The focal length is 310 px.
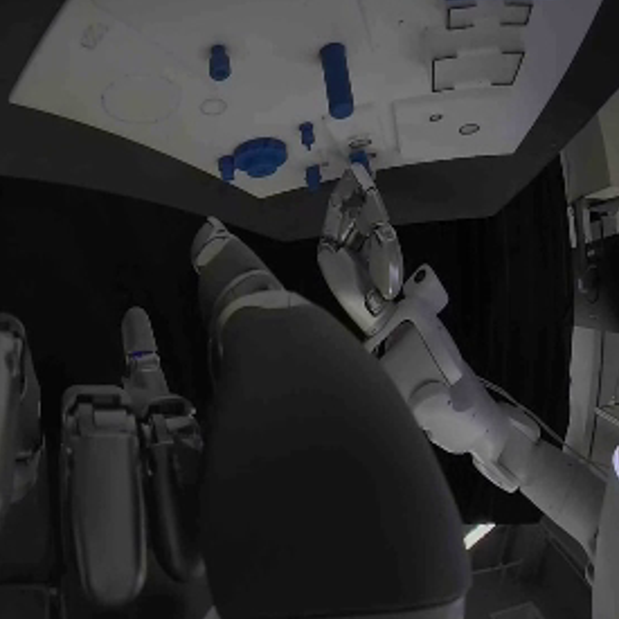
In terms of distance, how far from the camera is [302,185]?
1.526 feet

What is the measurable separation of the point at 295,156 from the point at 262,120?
0.307 feet

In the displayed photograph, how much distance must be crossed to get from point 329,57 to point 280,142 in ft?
0.50

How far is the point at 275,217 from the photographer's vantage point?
0.63 m

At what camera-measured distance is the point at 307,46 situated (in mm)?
172

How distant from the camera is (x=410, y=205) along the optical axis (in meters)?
0.63

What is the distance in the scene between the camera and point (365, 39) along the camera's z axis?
0.572ft

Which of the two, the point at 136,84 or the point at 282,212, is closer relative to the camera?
the point at 136,84

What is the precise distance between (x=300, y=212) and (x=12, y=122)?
525mm

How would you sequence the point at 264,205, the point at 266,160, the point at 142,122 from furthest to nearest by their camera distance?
the point at 264,205, the point at 266,160, the point at 142,122

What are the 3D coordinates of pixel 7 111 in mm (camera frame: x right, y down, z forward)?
(-218, -139, 138)

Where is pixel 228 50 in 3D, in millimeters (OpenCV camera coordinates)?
(-41, -131, 162)

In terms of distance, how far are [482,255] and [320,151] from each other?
1258 mm

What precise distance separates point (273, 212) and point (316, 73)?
0.41m

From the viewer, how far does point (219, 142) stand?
296 mm

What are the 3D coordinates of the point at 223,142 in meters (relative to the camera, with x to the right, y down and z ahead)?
(-0.083, -0.145, 0.299)

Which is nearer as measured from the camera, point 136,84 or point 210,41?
point 210,41

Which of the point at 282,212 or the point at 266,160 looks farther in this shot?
the point at 282,212

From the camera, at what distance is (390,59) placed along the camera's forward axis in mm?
211

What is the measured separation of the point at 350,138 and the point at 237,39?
184mm

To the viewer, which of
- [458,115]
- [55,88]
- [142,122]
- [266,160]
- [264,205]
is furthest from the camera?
[264,205]

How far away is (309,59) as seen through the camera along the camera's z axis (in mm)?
185

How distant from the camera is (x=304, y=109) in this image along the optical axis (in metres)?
0.27
